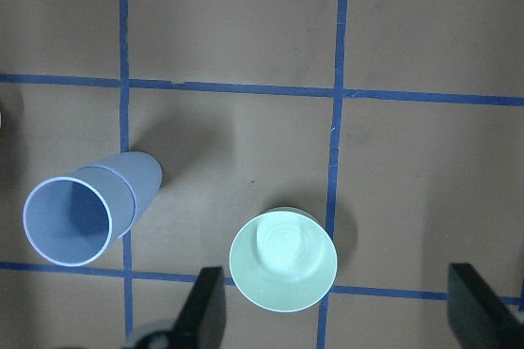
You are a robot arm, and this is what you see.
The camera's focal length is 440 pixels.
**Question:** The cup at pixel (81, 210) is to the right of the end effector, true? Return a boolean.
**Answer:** false

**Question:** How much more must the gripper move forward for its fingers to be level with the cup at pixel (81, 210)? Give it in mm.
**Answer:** approximately 272 mm

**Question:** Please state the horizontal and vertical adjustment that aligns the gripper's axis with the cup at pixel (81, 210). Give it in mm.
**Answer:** 234 mm left; 60 mm down

